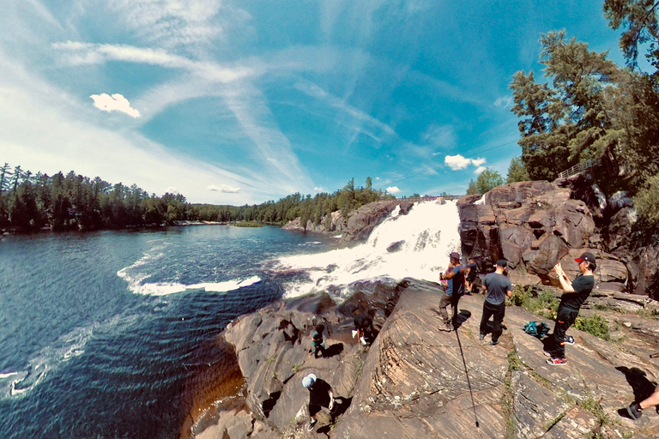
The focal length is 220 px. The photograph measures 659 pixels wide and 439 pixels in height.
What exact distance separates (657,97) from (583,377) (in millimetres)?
15986

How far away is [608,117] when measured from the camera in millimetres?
17797

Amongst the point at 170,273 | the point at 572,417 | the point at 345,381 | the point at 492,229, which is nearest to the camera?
the point at 572,417

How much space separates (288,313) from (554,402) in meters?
12.5

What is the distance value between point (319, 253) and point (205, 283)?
19727 mm

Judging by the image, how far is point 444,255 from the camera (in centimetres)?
2222

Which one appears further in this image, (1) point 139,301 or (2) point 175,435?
(1) point 139,301

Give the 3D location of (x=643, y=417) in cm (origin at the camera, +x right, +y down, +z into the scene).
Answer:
(619, 390, 430)

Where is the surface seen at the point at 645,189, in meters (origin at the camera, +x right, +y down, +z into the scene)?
(17.92, -1.68, 12.37)

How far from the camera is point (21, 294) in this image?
69.3ft

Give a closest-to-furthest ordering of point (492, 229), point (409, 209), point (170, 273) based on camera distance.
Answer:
point (492, 229)
point (170, 273)
point (409, 209)

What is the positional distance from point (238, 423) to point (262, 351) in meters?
3.02

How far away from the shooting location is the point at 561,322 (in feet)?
17.6

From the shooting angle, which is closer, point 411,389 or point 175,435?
point 411,389

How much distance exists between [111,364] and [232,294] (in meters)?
9.36

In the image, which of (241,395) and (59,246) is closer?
(241,395)

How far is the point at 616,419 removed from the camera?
429 cm

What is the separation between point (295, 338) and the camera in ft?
39.5

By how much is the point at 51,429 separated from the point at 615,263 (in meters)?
30.2

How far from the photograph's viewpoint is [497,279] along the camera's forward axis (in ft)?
18.8

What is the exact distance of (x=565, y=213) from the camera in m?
16.1

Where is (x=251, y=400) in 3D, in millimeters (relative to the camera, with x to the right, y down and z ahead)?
(-3512, 8208, 9867)

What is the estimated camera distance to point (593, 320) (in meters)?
7.93
